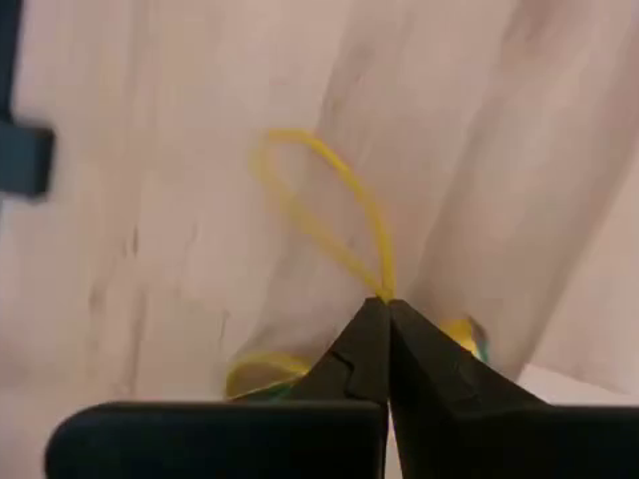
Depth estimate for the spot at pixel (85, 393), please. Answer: Approx. 17.2 centimeters
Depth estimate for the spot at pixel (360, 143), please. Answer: Approx. 13.5 centimeters
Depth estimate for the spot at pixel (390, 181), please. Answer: Approx. 13.6 centimeters
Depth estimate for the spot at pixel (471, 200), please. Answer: Approx. 13.3 centimeters
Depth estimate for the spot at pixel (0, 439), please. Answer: Approx. 18.4 centimeters
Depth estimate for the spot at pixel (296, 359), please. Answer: Approx. 15.4 centimeters
